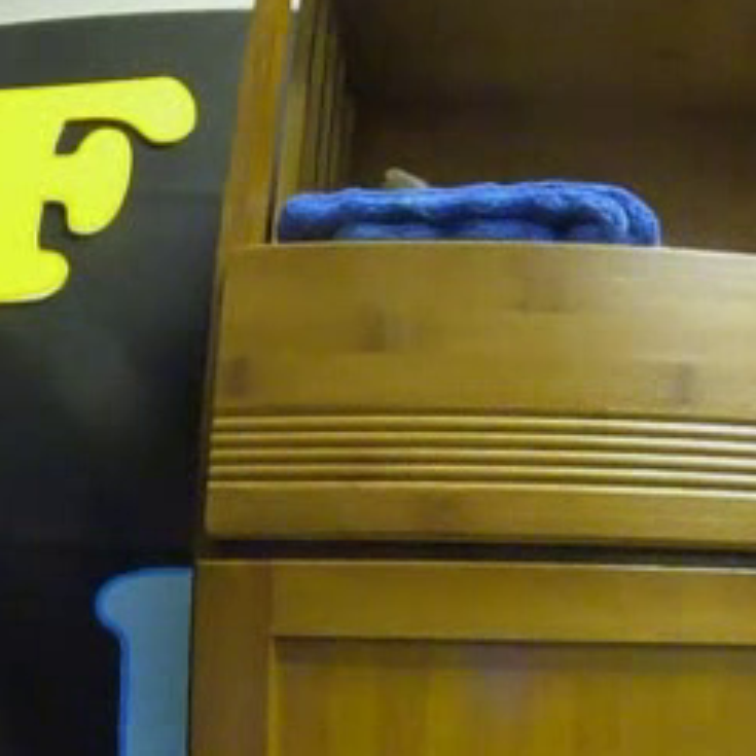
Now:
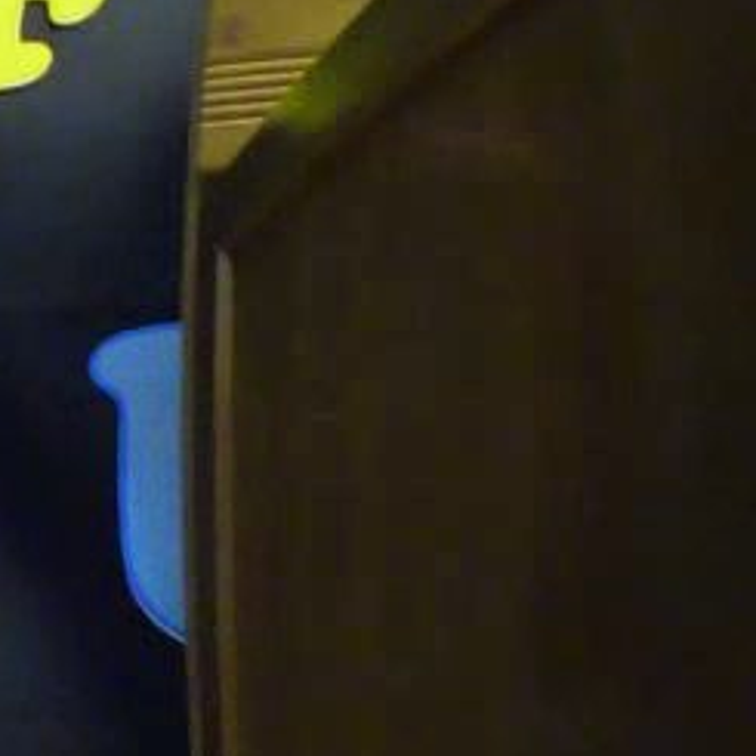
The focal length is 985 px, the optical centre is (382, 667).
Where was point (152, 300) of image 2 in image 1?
[160, 545]
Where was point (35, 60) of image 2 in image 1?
[52, 271]
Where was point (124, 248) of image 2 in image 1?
[134, 487]
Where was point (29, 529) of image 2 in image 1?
[33, 748]
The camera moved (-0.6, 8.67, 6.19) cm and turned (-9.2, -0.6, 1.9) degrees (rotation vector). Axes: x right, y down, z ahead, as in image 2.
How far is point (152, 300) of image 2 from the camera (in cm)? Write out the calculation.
Same point in image 1: (160, 545)
Lens distortion: too large to triangulate
Depth ≈ 74.0 cm
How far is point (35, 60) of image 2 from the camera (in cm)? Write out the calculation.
Same point in image 1: (52, 271)
Lens distortion: too large to triangulate
Depth ≈ 70.3 cm
